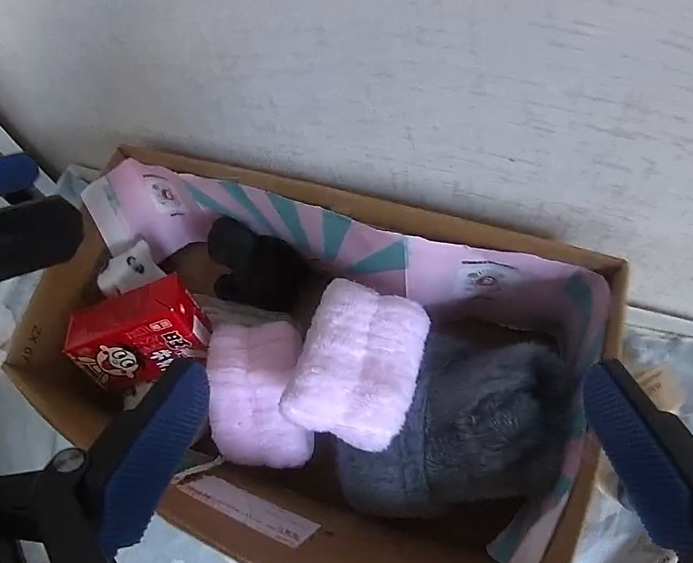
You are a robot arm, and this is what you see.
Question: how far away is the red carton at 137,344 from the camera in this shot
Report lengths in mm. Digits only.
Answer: 238

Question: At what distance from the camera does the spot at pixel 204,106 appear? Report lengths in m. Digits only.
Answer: 0.222

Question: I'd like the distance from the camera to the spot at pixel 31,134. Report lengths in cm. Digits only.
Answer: 33.7

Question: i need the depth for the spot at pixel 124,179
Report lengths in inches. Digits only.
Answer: 10.6

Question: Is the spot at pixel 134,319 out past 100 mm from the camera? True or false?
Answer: true

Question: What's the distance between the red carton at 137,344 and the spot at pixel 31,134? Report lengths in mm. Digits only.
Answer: 272

